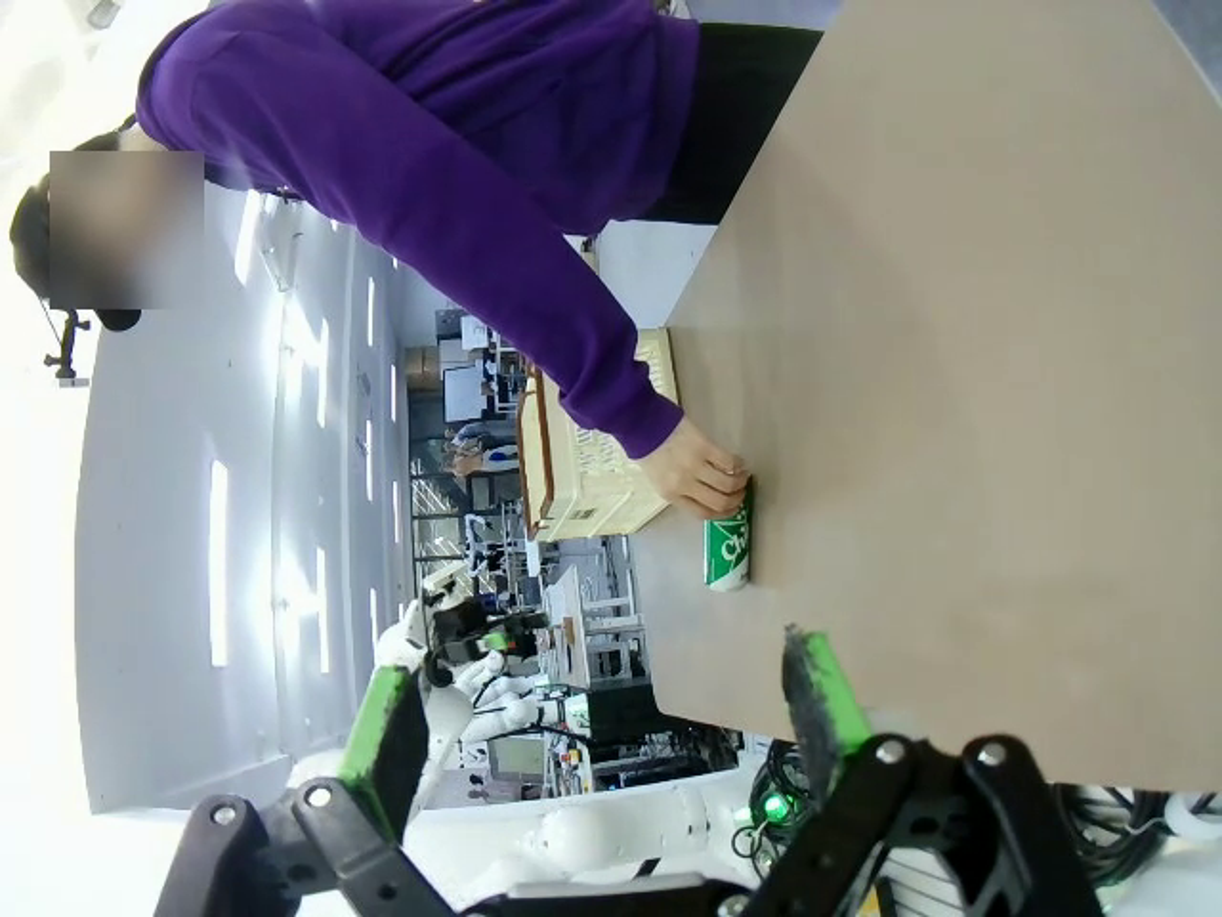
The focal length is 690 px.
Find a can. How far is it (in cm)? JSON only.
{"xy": [726, 545], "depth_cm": 77.2}
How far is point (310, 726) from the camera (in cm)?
424.7
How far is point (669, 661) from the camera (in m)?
1.14
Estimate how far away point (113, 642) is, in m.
2.01
